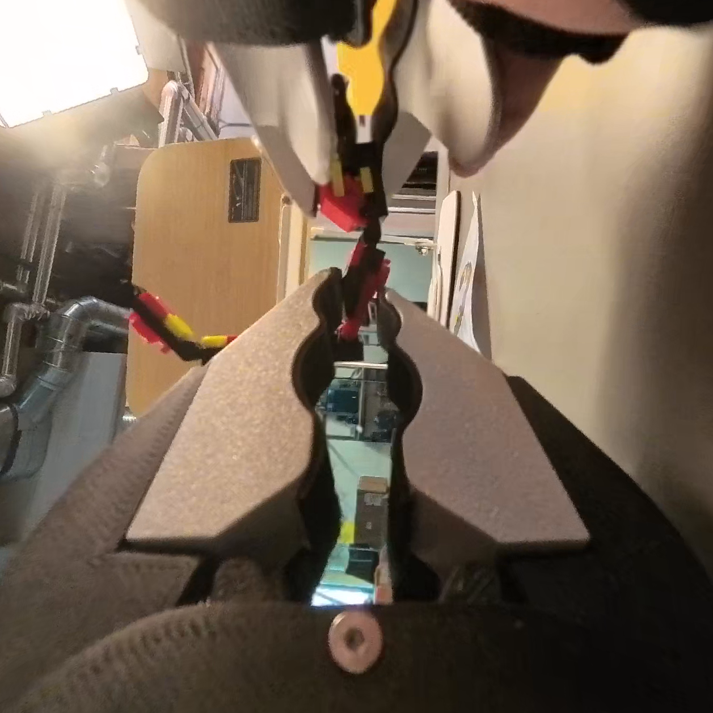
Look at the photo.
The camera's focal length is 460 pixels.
1. Camera distance of the bright light panel at (25, 21) in centimetres? Roughly is fine.
65 centimeters
2. Camera distance of pixel (84, 422) in centimetres? Roughly is fine.
290 centimeters
3. Camera distance of pixel (147, 43) in centimetres? Roughly is fine.
78 centimeters
4. Camera distance of pixel (372, 241) in centimetres? Roughly is fine.
14 centimeters
5. Camera distance of pixel (478, 70) in centimetres? Roughly is fine.
9 centimeters
6. Camera distance of pixel (401, 442) in centimetres? Roughly is fine.
8 centimeters
7. Check whether the distance from the camera to pixel (587, 617) exceeds 10 centimeters.
No
